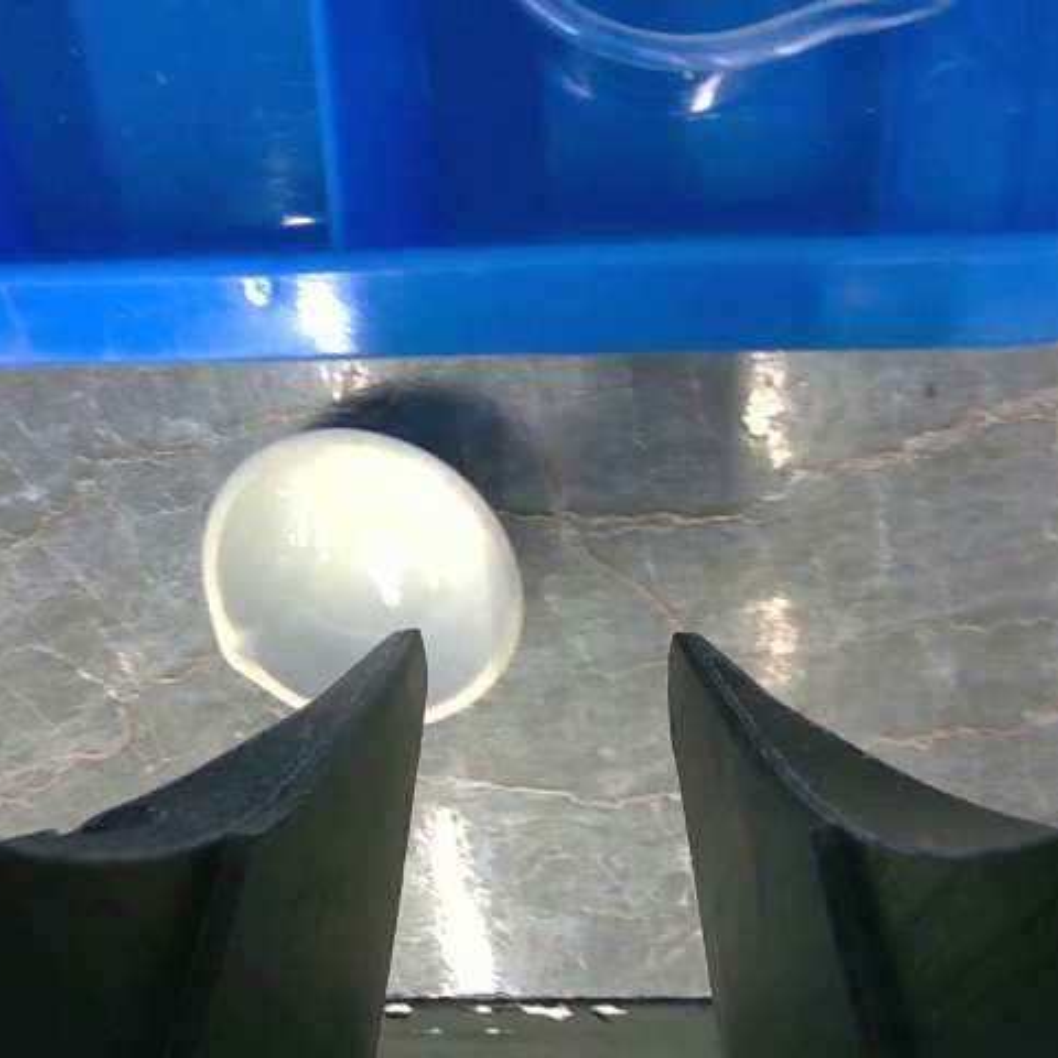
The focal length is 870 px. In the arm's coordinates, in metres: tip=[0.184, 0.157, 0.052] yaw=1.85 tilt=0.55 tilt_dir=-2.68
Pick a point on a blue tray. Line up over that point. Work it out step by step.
Blue tray: pixel (100, 177)
Where the gripper would land: (570, 562)
Error right in the picture ≈ -0.091 m
Error up in the picture ≈ 0.079 m
Picture right, in the arm's axes = (cos(yaw), sin(yaw)) = (cos(1.85), sin(1.85)) = (-0.276, 0.961)
Picture up, in the arm's axes = (-sin(yaw), cos(yaw)) = (-0.961, -0.276)
Move = error right * picture right + error up * picture up = -0.091 * (-0.276, 0.961) + 0.079 * (-0.961, -0.276) = (-0.051, -0.109) m
Target = tip + move = (0.184, 0.157) + (-0.051, -0.109) = (0.133, 0.048) m
Length of the move = sqrt((-0.051)^2 + (-0.109)^2) = 0.120 m
Lined up to begin with (within 0.02 m)? 0.120 >= 0.02, so no
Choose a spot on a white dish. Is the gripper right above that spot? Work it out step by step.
White dish: pixel (344, 538)
Where the gripper would land: (570, 562)
Error right in the picture ≈ -0.044 m
Error up in the picture ≈ 0.010 m
Picture right, in the arm's axes = (cos(yaw), sin(yaw)) = (cos(1.85), sin(1.85)) = (-0.276, 0.961)
Picture up, in the arm's axes = (-sin(yaw), cos(yaw)) = (-0.961, -0.276)
Move = error right * picture right + error up * picture up = -0.044 * (-0.276, 0.961) + 0.010 * (-0.961, -0.276) = (0.003, -0.045) m
Target = tip + move = (0.184, 0.157) + (0.003, -0.045) = (0.187, 0.112) m
Length of the move = sqrt(0.003^2 + (-0.045)^2) = 0.045 m
Lined up (within 0.02 m)? 0.045 >= 0.02, so no
